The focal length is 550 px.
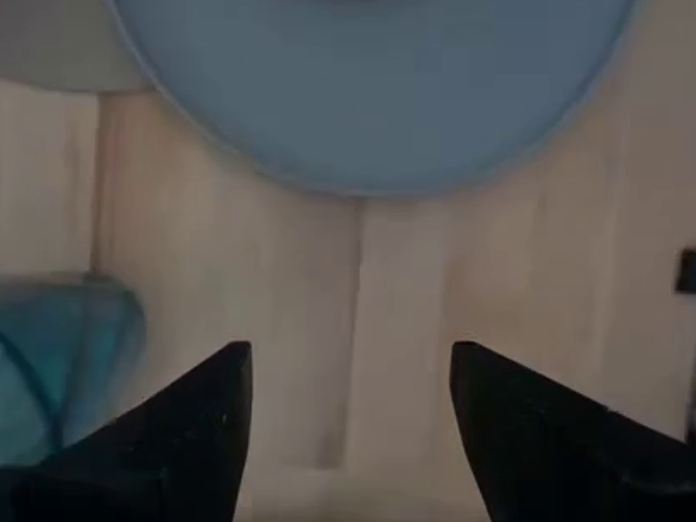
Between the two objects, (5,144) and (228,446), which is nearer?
(228,446)

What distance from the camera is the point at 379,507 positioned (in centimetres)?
30.8

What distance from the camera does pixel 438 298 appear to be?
0.996 ft

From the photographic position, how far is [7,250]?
0.877 ft

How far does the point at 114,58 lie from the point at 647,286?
0.32 meters

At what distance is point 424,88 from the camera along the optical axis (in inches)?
11.23

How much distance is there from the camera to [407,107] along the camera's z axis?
0.932 ft

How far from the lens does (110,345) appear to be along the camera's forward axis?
0.25m

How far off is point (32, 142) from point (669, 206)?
346 mm

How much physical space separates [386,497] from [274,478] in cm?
6.4

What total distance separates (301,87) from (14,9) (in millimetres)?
146

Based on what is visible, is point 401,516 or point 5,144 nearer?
point 5,144

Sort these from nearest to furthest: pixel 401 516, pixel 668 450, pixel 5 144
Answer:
pixel 668 450, pixel 5 144, pixel 401 516

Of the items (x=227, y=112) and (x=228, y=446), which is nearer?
(x=228, y=446)

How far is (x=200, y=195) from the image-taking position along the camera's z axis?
0.28 metres

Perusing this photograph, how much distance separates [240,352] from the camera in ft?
0.32

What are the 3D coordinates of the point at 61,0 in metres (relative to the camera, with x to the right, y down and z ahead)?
(-0.141, -0.128, 0.262)

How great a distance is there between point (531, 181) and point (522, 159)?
0.01 meters

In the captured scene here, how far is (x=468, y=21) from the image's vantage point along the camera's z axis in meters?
0.29

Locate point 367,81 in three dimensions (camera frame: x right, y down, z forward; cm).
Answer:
(0.9, -9.1, 28.1)

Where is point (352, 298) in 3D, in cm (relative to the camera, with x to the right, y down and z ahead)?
(0.2, 2.0, 29.6)

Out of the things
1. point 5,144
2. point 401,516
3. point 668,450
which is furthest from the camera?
point 401,516

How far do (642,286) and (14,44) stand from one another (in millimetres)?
359
